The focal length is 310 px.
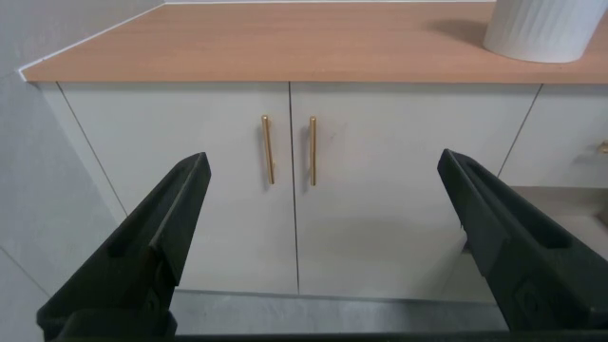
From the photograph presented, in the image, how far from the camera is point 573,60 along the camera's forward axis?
0.49 metres

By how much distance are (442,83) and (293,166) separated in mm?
299

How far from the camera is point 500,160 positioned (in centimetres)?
58.1

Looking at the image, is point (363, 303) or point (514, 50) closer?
point (514, 50)

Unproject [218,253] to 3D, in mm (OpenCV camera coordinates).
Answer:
(-220, 202, 800)

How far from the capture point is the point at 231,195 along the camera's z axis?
669 mm

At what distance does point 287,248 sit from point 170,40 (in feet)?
1.76

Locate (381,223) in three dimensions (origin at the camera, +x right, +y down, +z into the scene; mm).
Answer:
(178, 111, 706)

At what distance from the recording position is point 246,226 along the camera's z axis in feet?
2.40

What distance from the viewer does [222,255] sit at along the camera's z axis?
805mm

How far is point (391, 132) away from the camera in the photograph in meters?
0.55

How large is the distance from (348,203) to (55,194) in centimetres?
57.4

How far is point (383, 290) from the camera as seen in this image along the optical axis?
88.5cm

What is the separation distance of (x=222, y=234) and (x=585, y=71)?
75.1 cm

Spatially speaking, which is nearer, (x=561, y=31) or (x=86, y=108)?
(x=561, y=31)

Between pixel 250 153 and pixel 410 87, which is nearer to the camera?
pixel 410 87

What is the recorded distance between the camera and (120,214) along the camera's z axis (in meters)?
0.72

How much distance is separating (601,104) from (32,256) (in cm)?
100.7

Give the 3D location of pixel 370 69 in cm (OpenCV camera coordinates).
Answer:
(10.3, -16.3, 48.0)

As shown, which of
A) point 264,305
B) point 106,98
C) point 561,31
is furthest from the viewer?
point 264,305

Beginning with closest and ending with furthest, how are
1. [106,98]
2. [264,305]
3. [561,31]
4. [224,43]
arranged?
[561,31] < [106,98] < [224,43] < [264,305]

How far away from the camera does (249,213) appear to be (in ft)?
2.30

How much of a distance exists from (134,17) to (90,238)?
54.4 cm
